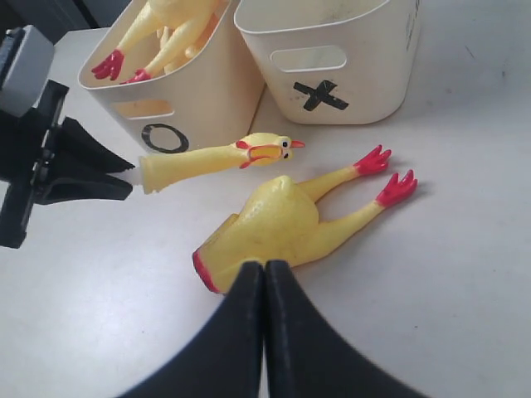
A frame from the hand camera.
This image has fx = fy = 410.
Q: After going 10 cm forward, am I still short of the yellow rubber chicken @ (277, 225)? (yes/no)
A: yes
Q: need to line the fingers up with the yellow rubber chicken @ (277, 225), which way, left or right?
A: Right for the yellow rubber chicken @ (277, 225).
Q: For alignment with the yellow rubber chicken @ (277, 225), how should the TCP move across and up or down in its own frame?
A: Move the gripper 1.5 cm right and 9.4 cm down.
